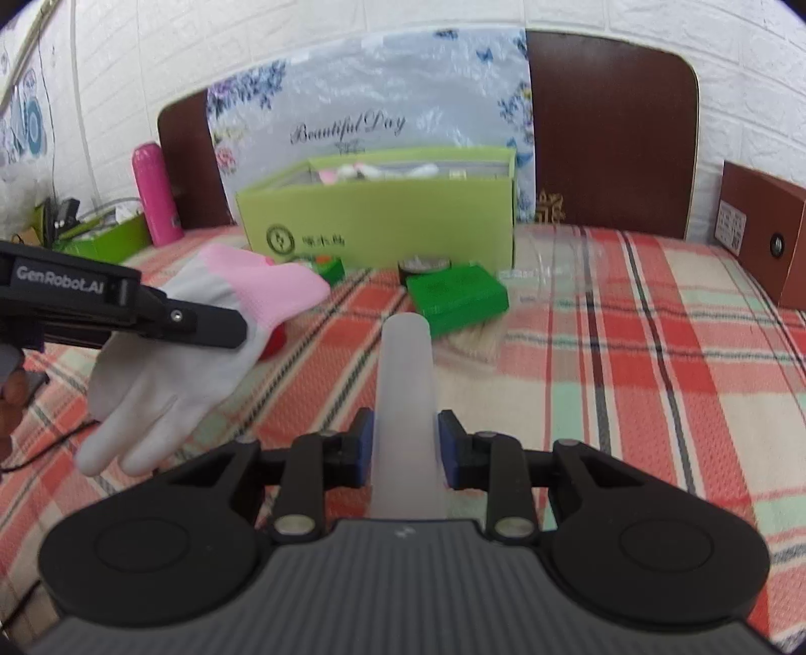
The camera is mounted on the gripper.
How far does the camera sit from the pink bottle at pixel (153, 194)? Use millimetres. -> 530 mm.
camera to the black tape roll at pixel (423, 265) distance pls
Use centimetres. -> Roughly 31.7 cm.
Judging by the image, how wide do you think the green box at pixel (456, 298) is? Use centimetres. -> 6.3 cm
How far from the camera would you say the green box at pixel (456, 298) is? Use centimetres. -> Its depth is about 25.0 cm.
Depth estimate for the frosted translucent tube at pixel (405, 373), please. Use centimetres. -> Its depth is about 15.2 cm.
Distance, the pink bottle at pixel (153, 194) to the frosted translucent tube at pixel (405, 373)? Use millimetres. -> My estimate is 639 mm.
